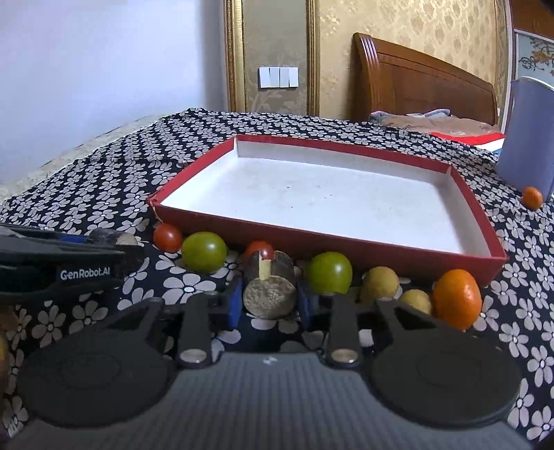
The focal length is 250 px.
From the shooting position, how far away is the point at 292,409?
0.040 meters

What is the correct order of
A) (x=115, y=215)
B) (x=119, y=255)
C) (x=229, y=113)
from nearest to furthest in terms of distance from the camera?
1. (x=119, y=255)
2. (x=115, y=215)
3. (x=229, y=113)

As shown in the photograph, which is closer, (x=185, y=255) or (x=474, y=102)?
(x=185, y=255)

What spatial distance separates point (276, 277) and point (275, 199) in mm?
159

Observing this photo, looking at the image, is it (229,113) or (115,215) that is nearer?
(115,215)

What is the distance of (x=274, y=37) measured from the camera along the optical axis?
2.857 feet

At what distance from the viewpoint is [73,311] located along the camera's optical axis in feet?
0.487

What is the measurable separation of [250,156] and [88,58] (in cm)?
86.4

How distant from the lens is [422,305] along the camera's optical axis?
0.454 feet

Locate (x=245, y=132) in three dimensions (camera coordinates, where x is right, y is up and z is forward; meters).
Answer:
(-0.048, 0.183, 0.527)

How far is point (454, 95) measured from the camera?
1277mm

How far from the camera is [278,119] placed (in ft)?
2.029

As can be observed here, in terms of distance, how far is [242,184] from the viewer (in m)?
0.311

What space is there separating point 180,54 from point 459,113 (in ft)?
5.840

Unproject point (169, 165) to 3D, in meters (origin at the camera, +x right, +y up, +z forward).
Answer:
(-0.155, 0.084, 0.382)

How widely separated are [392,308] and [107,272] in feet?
0.412

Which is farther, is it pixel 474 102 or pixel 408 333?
pixel 474 102

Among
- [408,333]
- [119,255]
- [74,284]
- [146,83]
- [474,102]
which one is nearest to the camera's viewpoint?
[408,333]

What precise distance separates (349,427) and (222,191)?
0.929 feet

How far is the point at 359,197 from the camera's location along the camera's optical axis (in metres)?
0.279

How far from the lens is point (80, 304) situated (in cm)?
15.5

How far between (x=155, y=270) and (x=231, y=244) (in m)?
0.067

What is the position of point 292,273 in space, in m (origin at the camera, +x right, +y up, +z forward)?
(0.013, -0.030, 0.140)
